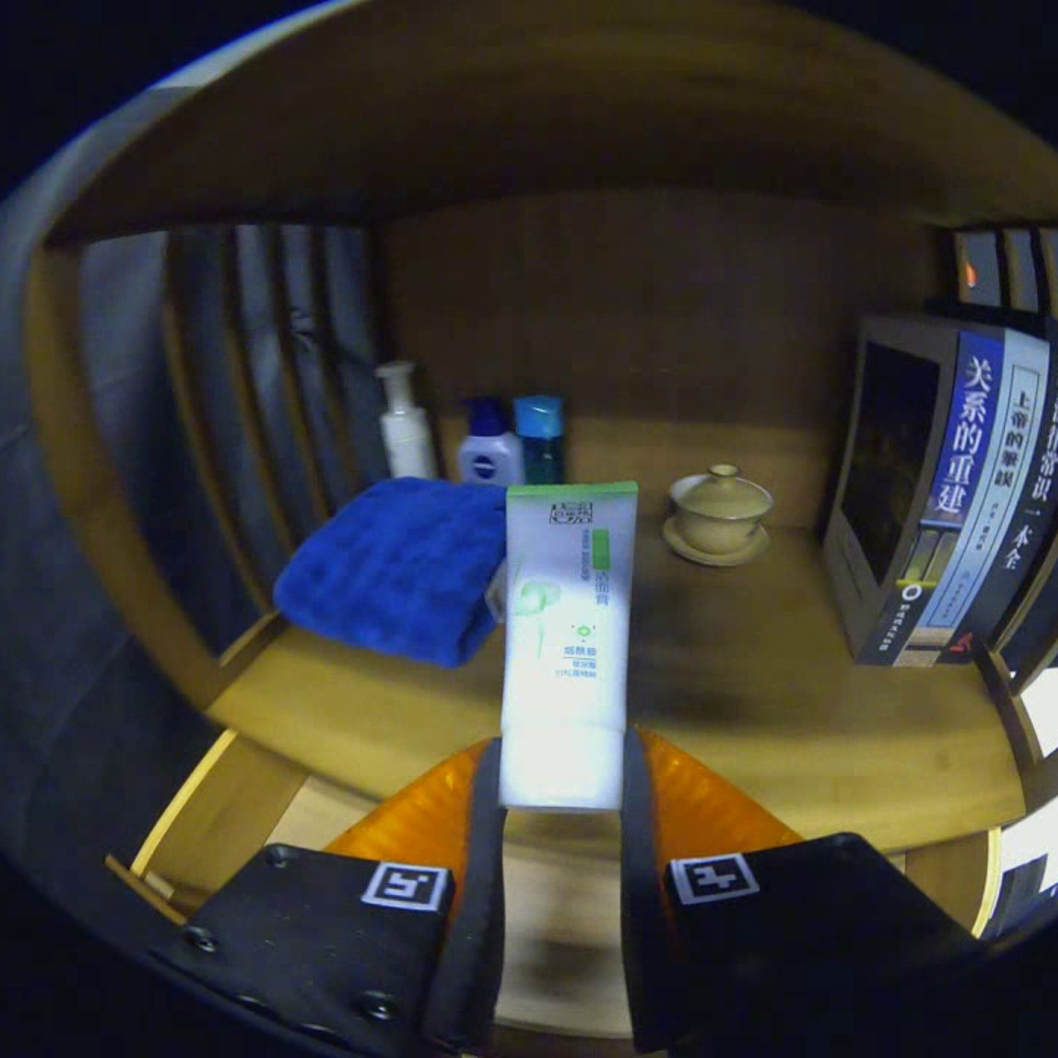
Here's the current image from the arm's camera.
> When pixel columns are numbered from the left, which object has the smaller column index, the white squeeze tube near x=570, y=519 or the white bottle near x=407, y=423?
The white bottle
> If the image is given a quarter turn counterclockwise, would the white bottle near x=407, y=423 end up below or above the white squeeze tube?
Below
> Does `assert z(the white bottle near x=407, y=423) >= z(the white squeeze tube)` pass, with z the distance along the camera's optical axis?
Yes
